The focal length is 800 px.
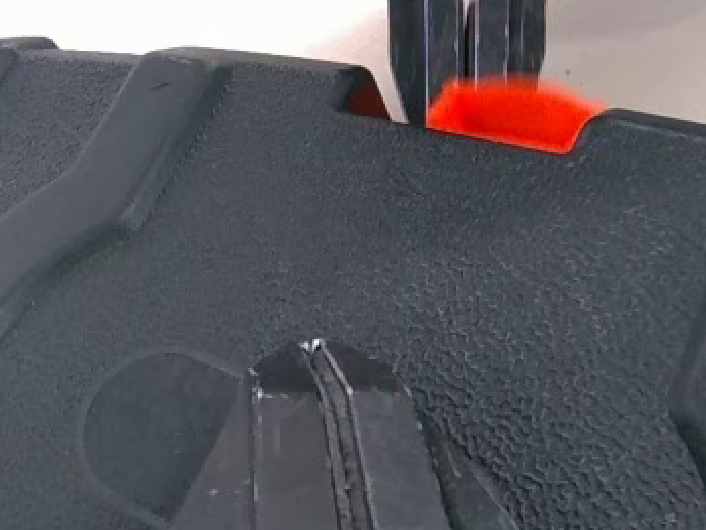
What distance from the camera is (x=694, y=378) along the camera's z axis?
0.101 metres

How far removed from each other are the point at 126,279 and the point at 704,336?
3.19 inches

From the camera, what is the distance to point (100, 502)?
0.337 ft

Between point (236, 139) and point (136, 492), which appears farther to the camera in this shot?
point (236, 139)

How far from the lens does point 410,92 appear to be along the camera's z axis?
0.542 ft

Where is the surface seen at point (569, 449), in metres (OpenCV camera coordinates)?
(0.026, 0.022, 0.099)

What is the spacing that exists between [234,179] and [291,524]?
76mm

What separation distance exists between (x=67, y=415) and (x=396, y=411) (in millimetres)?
55

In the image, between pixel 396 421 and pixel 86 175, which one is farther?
pixel 86 175

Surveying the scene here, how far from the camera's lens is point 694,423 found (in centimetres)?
9.8

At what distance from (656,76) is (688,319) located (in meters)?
0.108

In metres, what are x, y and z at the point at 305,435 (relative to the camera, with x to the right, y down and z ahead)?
(-0.004, 0.016, 0.074)

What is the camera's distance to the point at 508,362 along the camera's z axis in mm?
107

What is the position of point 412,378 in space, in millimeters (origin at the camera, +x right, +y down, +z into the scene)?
(8, 15, 107)

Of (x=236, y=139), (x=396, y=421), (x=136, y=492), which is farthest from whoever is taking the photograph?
(x=236, y=139)

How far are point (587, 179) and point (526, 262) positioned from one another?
1.5 cm

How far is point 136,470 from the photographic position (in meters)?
0.104

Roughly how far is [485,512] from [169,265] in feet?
0.227

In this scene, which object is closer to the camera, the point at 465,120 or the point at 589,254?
the point at 589,254

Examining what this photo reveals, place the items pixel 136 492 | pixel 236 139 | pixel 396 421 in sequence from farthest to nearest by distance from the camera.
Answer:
pixel 236 139 > pixel 136 492 > pixel 396 421

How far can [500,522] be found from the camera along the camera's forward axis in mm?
71

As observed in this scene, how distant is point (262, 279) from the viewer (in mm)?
119

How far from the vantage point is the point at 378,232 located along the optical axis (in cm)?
12.0
